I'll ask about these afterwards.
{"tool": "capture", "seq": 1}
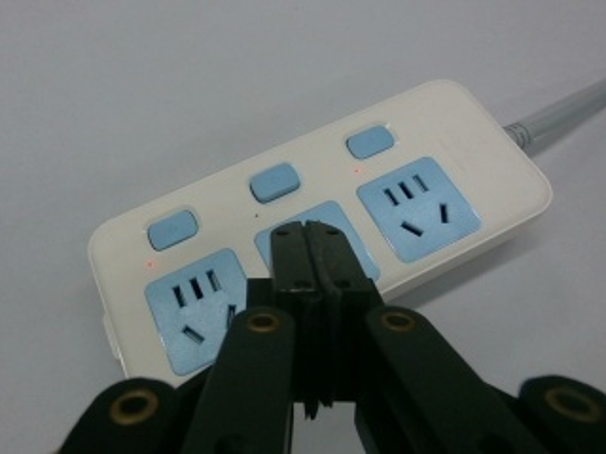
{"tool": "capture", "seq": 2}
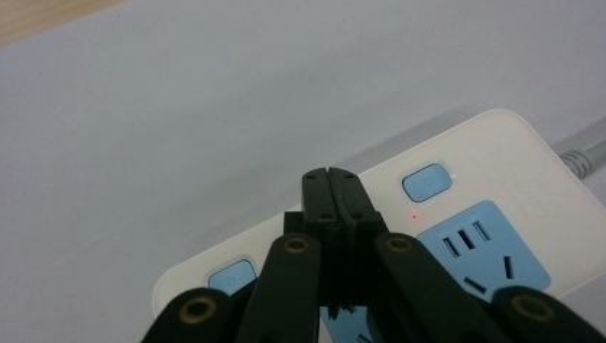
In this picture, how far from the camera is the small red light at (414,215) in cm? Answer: 11.9 centimetres
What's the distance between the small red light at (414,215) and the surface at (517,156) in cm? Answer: 4.8 centimetres
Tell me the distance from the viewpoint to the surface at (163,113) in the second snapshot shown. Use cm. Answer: 18.6 centimetres
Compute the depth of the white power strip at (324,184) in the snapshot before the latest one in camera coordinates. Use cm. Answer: 15.7 centimetres
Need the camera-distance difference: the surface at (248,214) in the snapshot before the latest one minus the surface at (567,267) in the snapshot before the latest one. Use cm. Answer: -2.8 centimetres
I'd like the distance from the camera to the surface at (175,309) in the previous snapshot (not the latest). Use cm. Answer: 13.6 centimetres
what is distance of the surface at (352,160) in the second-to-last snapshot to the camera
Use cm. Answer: 16.2 centimetres
